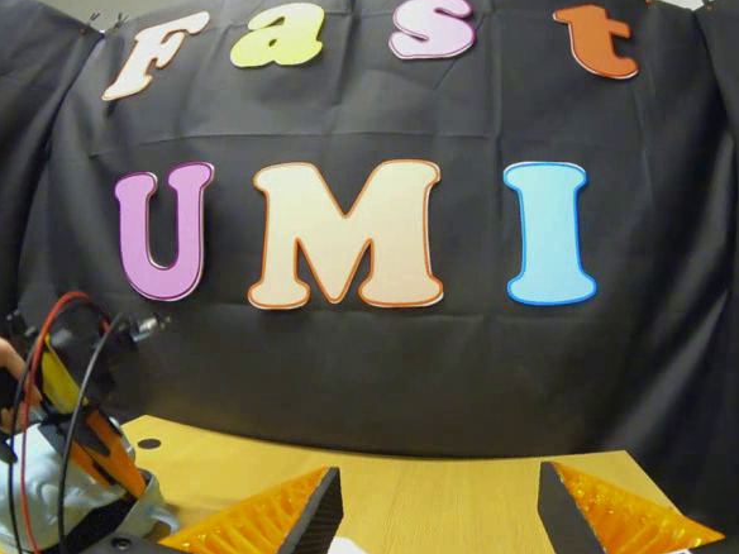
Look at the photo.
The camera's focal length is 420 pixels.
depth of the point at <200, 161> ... 93 cm
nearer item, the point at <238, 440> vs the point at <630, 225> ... the point at <630, 225>
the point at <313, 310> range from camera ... 82 cm
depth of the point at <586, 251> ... 74 cm
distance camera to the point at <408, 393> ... 78 cm
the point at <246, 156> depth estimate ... 91 cm
